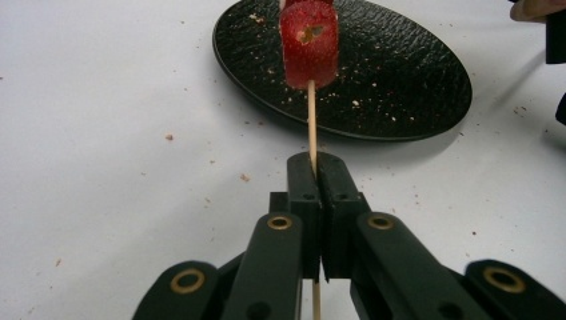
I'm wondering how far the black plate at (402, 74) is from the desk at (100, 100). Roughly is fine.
23 cm
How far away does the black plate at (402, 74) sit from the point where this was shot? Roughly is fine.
25 cm
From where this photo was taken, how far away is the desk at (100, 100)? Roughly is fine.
19 cm
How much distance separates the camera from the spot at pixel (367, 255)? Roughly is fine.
6 cm
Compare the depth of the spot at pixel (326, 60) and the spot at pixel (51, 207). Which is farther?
The spot at pixel (51, 207)
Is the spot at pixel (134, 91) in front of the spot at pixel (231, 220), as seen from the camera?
No
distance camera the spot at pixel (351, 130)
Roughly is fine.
18 cm
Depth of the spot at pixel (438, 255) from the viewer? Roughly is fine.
15 cm
